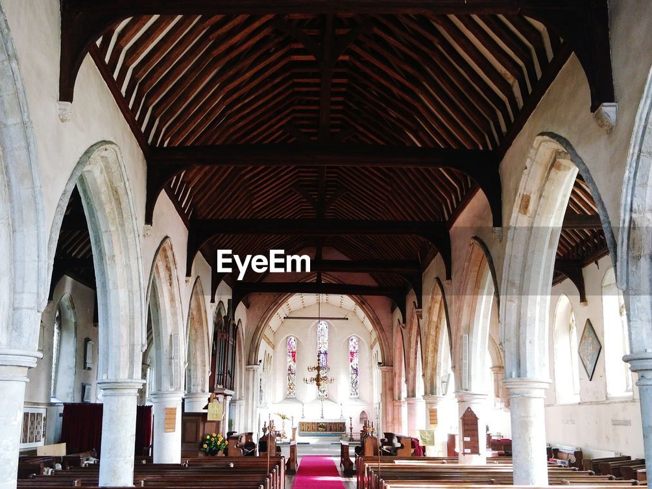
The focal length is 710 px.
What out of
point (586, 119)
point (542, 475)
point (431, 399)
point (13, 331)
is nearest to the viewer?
point (13, 331)

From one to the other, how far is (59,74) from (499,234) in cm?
525

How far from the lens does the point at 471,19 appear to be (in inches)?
275

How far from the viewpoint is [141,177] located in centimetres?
824

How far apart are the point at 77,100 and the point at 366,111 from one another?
534cm

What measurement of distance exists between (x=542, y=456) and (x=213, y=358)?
8.97 meters

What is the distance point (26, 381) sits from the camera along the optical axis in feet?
15.7

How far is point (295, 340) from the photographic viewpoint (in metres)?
29.6

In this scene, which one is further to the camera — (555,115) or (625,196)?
(555,115)

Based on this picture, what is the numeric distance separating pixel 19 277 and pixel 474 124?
5.74 meters

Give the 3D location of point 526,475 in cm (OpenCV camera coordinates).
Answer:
(221, 254, 780)

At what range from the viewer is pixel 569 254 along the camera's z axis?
12909 mm

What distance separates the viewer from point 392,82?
911 centimetres

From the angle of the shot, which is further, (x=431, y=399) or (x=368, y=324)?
(x=368, y=324)

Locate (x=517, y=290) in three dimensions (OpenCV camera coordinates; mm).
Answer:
(2202, 527, 8199)

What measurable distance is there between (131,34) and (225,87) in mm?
2079

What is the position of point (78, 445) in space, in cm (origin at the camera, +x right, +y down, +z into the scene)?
(-486, 395, 1387)

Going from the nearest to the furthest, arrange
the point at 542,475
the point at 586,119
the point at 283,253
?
the point at 586,119, the point at 542,475, the point at 283,253

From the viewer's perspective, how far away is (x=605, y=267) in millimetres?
12032

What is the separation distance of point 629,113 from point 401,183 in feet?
22.3

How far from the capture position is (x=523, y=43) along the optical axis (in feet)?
22.6

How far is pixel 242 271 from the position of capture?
16550mm
